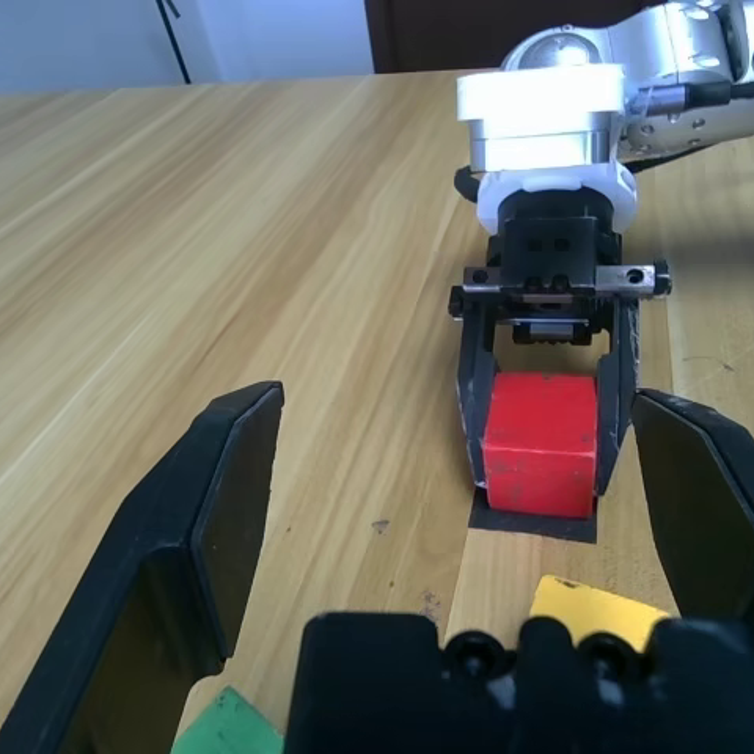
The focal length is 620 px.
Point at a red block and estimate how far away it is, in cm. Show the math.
Position in the image: (539, 446)
Opposite edges: (536, 512), (545, 374)
Size in the image = sqrt((545 - 536)**2 + (512 - 374)**2) = 138 px
Physical size ~ 5.2 cm
Depth = focal length * physical size / size in the image = 620 * 5.2 / 138 = 23.4 cm
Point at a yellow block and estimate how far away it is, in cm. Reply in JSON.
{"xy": [589, 611], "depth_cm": 16.5}
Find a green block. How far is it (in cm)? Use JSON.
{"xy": [230, 726], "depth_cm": 15.2}
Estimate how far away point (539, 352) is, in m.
0.312
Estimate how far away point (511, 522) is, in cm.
23.8
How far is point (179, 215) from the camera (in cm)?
48.7
